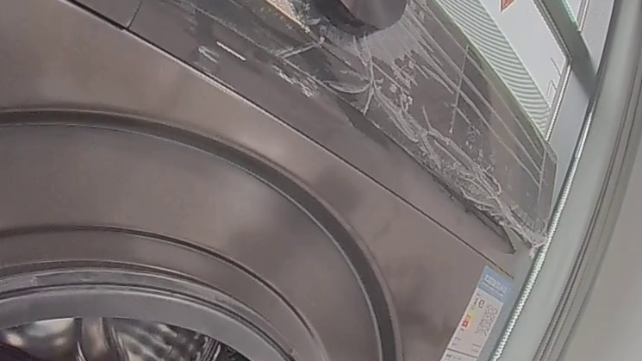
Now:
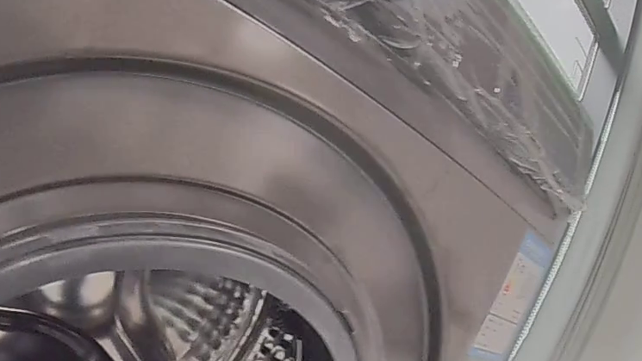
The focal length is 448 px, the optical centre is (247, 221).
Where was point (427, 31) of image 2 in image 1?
[376, 75]
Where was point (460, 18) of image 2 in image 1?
[412, 59]
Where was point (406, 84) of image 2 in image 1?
[355, 128]
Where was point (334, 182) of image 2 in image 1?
[282, 226]
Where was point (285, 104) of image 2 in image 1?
[229, 153]
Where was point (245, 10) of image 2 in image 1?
[186, 61]
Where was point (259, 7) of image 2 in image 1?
[201, 57]
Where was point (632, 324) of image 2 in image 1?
[605, 342]
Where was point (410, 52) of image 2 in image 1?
[358, 97]
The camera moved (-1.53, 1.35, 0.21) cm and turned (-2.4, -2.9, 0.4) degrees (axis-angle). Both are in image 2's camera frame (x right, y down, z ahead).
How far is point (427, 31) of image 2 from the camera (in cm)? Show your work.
In image 1: (376, 75)
Lens distortion: too large to triangulate
Estimated depth ≈ 20.9 cm
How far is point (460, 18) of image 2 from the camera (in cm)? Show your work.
In image 1: (412, 59)
Lens distortion: too large to triangulate
Estimated depth ≈ 22.2 cm
